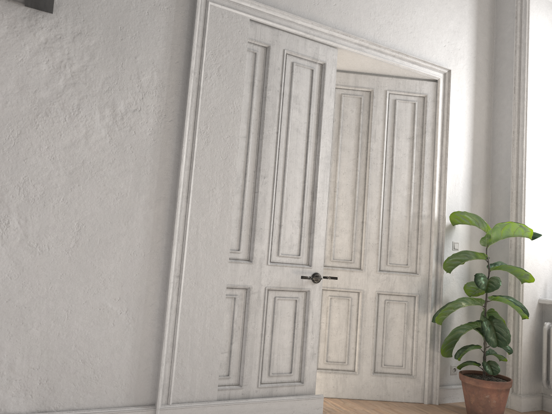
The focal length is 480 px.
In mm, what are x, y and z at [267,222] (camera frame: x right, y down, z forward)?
(-64, 81, 3447)

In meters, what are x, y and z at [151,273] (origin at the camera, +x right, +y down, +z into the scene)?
(-0.79, 0.40, 3.03)

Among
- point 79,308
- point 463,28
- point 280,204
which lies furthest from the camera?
point 463,28

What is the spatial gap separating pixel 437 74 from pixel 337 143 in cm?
111

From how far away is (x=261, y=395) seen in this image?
3.35 metres

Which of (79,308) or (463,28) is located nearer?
(79,308)

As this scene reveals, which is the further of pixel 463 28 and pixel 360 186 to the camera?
pixel 463 28

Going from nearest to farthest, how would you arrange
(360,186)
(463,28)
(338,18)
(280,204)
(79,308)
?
(79,308)
(280,204)
(338,18)
(360,186)
(463,28)

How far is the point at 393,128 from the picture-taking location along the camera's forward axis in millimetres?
4253

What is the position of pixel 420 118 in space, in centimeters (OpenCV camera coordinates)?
(129, -83, 428)

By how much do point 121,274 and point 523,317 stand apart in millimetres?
3018

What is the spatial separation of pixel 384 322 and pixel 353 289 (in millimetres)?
381

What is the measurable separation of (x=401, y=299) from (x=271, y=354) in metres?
1.33

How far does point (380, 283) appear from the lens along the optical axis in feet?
13.4

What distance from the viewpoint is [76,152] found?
287cm

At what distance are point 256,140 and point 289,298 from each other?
46.5 inches

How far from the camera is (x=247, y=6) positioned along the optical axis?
3442 mm

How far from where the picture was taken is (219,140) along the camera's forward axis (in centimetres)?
330

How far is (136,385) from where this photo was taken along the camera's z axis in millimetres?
2949

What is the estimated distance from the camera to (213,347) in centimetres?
319

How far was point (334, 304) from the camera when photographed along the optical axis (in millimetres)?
4057

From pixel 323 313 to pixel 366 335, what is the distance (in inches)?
16.2

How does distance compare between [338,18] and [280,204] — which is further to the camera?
[338,18]
